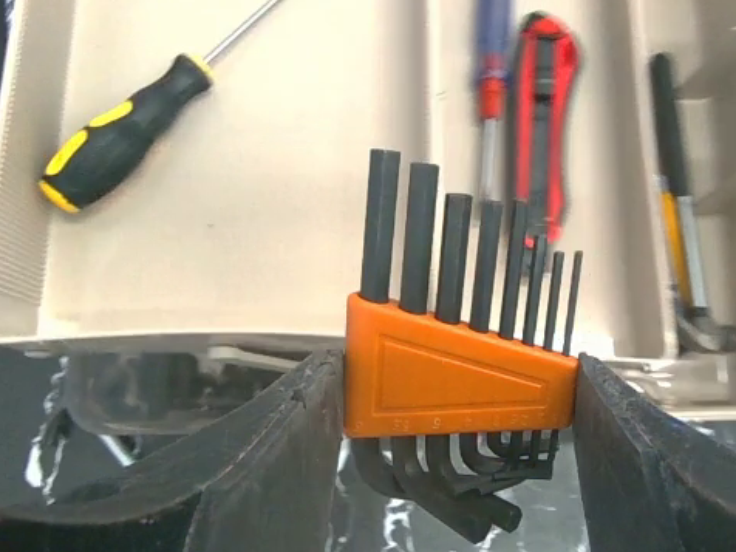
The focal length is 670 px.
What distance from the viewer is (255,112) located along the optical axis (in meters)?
0.313

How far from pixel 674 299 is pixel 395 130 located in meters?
0.271

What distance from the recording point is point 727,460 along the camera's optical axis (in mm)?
82

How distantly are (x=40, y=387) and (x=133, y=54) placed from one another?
0.261 m

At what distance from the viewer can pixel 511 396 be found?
0.137m

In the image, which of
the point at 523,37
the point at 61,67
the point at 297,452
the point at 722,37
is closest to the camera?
the point at 297,452

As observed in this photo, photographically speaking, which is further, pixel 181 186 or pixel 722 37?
pixel 722 37

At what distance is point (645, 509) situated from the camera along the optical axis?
83mm

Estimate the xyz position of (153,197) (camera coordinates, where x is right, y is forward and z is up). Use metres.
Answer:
(-0.091, 0.305, 0.034)

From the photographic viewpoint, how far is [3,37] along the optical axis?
21.28 inches

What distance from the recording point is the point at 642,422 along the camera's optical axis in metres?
0.096

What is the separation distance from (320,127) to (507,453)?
7.97 inches

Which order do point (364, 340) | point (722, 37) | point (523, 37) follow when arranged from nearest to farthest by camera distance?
1. point (364, 340)
2. point (523, 37)
3. point (722, 37)

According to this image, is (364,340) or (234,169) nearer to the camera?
(364,340)

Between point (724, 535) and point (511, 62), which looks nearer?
point (724, 535)

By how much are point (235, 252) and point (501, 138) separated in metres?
0.168

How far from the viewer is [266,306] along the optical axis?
293 millimetres

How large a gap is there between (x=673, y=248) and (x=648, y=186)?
16.3 cm

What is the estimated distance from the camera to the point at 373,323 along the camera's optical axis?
13.6 cm

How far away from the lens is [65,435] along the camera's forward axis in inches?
18.60

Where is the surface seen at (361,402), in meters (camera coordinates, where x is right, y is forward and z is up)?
(-0.001, 0.139, -0.026)

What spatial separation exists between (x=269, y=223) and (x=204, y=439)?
210 mm

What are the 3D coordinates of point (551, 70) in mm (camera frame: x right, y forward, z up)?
(104, 369, 117)
